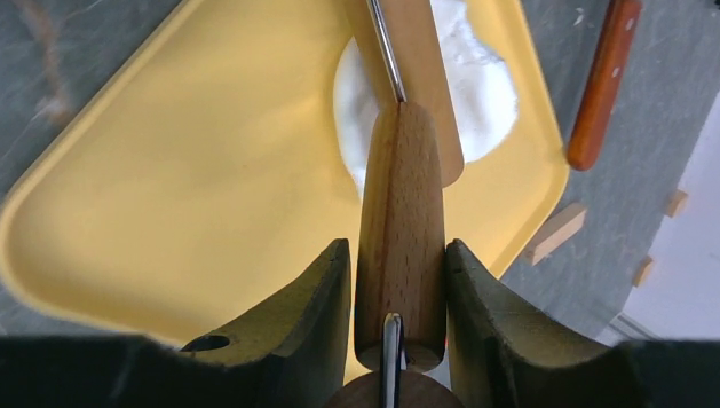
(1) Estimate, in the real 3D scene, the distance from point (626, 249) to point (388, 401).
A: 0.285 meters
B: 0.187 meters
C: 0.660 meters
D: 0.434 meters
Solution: C
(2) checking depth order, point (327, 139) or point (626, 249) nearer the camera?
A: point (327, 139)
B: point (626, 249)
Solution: A
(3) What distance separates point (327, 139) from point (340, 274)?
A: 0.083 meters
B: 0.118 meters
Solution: B
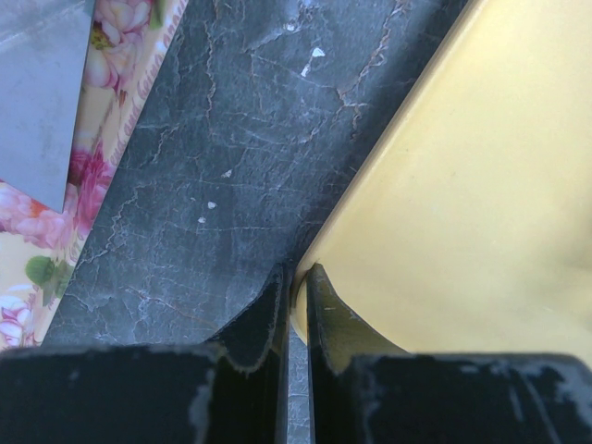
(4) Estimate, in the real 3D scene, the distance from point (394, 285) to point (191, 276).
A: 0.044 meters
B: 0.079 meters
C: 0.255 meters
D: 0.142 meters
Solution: B
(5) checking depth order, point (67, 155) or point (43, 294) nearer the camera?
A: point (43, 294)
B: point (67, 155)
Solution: B
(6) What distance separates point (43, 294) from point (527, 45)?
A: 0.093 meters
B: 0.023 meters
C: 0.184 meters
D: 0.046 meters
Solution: C
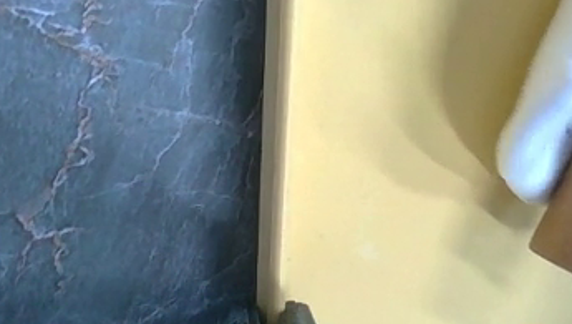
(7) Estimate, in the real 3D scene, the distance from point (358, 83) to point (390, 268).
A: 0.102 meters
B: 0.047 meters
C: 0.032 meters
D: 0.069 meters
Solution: B
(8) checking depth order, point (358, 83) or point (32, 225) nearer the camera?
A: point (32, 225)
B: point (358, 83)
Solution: A
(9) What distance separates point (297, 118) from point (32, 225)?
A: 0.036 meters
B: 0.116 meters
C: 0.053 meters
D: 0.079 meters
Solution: C
